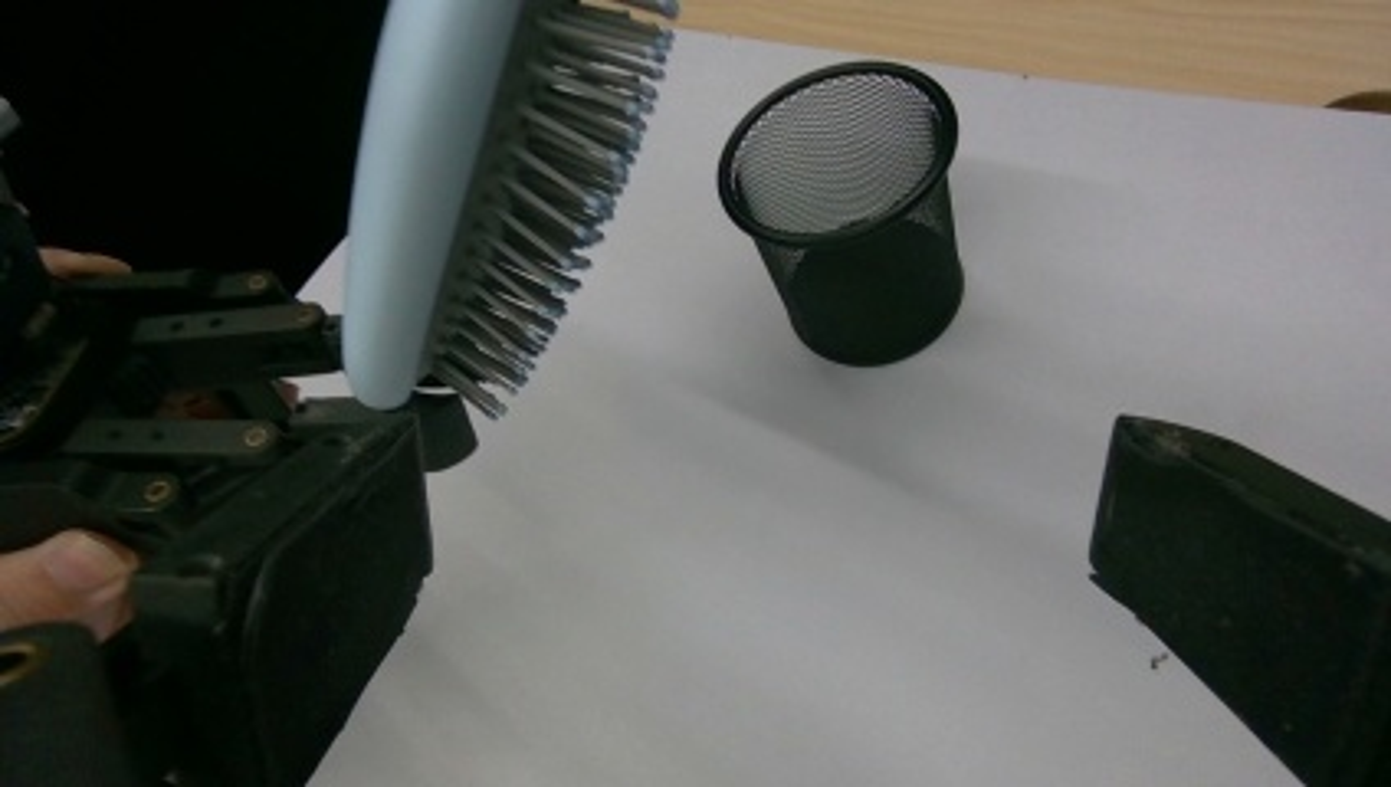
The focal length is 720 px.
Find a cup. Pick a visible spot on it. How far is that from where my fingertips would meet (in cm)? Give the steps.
Where the fingertips would meet: at (750, 433), depth ≈ 11.2 cm
Cup: at (838, 155), depth ≈ 31.2 cm
Forward = object depth − fingertip depth = 31.2 − 11.2 = 20.0 cm
Right of the fingertips ≈ 5.4 cm
Down from the fingertips ≈ -11.0 cm
Total distance = √(forward² + right² + down²) = √(20.0² + 5.4² + (-11.0)²) = 23.5 cm
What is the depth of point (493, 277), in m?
0.130
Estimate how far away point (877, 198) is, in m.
0.311
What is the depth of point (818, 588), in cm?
29.2
